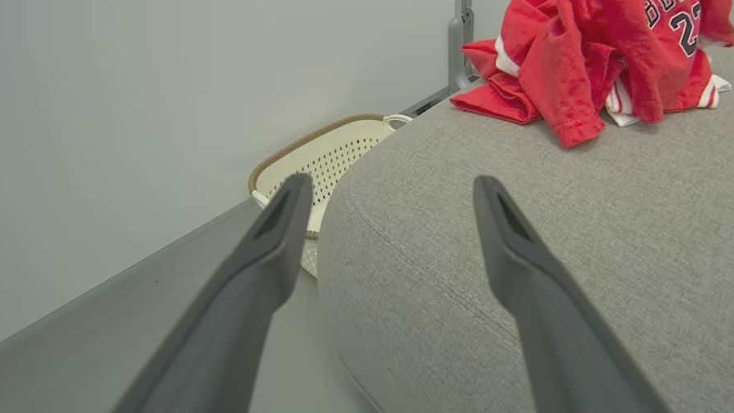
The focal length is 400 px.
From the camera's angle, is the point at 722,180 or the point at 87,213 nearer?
the point at 722,180

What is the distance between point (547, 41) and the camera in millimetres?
290

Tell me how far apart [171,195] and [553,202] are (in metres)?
0.544

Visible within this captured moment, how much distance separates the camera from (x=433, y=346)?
25.7 cm

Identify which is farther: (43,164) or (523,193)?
(43,164)

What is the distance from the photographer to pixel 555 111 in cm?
29.1

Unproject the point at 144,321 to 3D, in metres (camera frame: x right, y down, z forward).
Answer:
(-0.299, 0.154, 0.555)

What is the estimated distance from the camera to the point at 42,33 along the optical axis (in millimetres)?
420

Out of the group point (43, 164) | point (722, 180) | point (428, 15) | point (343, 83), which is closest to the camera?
point (722, 180)

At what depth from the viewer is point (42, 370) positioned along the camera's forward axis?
0.518m

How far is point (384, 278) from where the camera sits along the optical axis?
0.284 m

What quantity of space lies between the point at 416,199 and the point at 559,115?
4.91 inches

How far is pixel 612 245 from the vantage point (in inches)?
9.17

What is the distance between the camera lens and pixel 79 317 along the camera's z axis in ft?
1.874

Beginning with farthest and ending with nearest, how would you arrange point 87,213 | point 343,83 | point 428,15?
1. point 428,15
2. point 343,83
3. point 87,213

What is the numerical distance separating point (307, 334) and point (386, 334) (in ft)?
0.856

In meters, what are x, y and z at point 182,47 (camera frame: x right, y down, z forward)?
(-0.250, -0.214, 0.522)

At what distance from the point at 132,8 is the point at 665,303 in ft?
1.938

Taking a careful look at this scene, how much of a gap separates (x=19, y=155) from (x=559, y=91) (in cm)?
58.0

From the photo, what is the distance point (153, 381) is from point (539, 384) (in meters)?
0.061

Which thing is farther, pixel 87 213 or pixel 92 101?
pixel 87 213

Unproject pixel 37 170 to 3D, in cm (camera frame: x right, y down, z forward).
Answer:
(-40.0, -4.4, 48.0)

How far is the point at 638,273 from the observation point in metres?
0.219
